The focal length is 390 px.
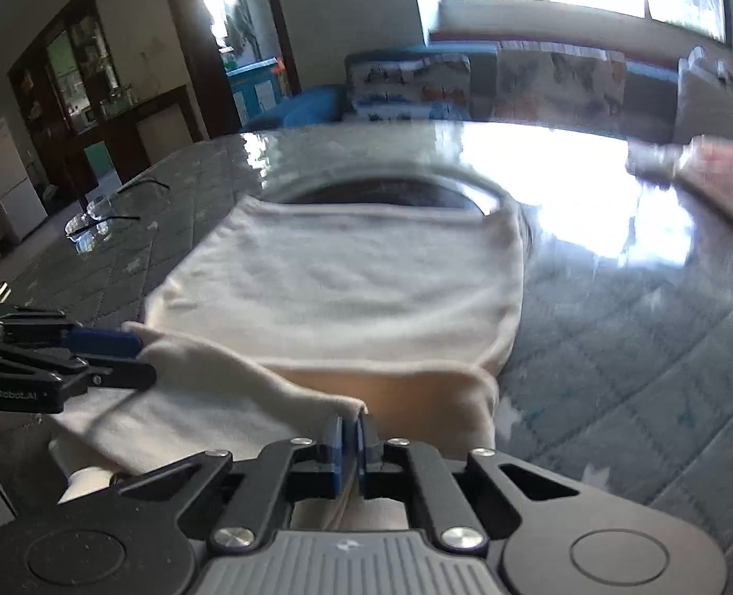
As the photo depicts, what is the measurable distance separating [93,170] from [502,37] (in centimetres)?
412.5

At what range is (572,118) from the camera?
4.619 ft

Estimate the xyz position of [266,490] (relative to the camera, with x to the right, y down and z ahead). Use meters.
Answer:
(-0.019, 0.037, 0.067)

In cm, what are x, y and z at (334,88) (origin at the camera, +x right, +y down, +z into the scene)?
(-15.4, -108.7, 180.1)

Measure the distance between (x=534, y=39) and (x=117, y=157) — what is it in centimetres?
312.2

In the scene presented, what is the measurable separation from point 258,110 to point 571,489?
3799 millimetres

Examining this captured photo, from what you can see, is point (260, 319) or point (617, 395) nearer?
point (617, 395)

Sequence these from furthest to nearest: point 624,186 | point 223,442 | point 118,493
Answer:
1. point 624,186
2. point 223,442
3. point 118,493

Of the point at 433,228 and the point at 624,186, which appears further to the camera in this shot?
the point at 624,186

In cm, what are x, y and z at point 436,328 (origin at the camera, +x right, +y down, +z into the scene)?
(4.3, 1.8, 23.5)

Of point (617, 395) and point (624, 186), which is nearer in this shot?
point (617, 395)

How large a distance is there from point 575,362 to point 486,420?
0.09 meters

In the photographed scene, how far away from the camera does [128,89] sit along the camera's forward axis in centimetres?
231.1

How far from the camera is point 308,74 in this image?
2.00 metres

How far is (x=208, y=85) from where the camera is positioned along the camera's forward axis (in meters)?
2.36

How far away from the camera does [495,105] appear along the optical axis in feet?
5.16

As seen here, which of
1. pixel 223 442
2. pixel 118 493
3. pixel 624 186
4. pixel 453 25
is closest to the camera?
pixel 118 493

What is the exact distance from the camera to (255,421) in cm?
16.5

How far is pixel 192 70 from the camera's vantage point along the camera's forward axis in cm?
220.7

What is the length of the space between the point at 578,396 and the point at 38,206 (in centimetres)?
493.4

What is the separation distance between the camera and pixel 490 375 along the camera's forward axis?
17.2 cm

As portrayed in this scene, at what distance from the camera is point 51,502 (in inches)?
6.40

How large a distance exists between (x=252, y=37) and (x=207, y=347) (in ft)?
14.68
